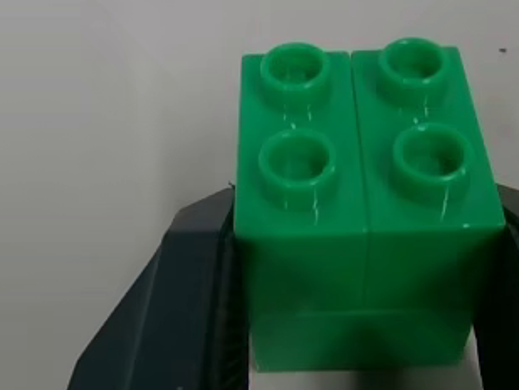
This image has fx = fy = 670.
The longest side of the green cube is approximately 4.5 centimeters.
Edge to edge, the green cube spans 3.1 centimeters.
